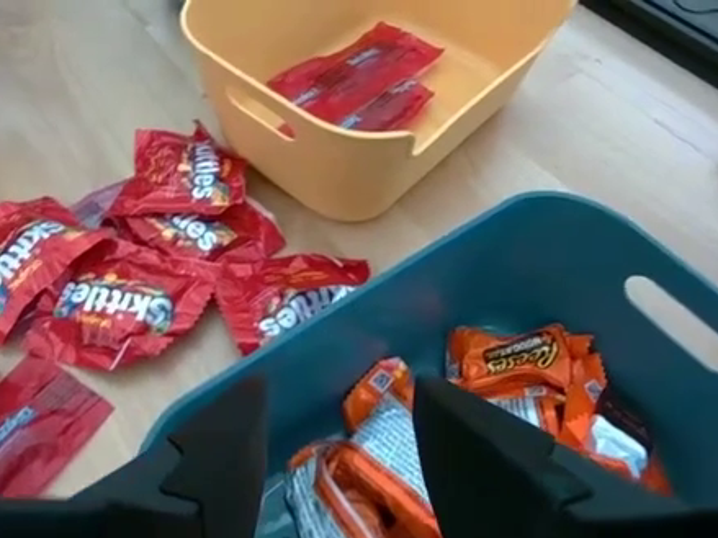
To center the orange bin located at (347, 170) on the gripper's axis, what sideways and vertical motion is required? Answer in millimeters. Go 14 mm to the right and 24 mm up.
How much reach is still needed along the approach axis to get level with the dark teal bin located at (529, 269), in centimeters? I'd say 12.6 cm.
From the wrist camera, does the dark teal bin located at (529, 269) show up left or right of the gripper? Right, I think.
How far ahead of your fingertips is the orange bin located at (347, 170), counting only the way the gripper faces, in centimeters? 15.8 cm.
